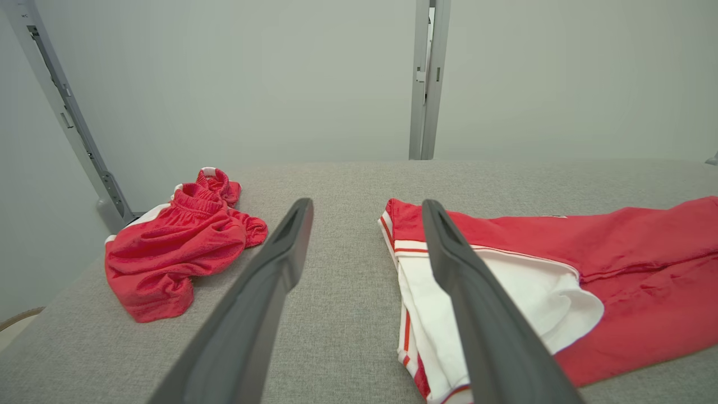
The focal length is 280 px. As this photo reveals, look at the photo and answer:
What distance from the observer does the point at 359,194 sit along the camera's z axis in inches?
15.89

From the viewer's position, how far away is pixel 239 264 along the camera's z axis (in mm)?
292

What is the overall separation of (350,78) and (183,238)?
0.618 meters

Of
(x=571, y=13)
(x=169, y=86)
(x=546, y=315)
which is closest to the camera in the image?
(x=546, y=315)

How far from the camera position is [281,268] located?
75 mm

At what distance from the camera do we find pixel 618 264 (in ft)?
0.816

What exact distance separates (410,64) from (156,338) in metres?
0.751

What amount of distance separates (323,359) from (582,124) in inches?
37.93

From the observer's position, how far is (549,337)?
0.613 feet

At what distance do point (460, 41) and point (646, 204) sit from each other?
546 mm

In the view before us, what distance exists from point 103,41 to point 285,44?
503 mm

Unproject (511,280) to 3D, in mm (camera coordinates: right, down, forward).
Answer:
(133, 77, 232)

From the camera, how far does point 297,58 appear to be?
722 millimetres

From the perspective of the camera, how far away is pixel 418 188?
0.412 meters

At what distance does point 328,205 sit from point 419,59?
54.2 cm

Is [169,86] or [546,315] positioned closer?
[546,315]

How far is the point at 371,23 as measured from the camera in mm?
679

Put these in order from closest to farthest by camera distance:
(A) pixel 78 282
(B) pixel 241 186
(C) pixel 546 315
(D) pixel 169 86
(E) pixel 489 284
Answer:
(E) pixel 489 284 → (C) pixel 546 315 → (A) pixel 78 282 → (B) pixel 241 186 → (D) pixel 169 86

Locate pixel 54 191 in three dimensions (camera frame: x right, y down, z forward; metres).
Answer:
(-0.692, -0.001, 0.585)

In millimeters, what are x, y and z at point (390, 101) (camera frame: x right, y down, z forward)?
(93, -257, 773)

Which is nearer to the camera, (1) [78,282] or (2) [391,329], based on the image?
(2) [391,329]

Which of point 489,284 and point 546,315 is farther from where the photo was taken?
point 546,315

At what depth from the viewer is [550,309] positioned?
7.74 inches
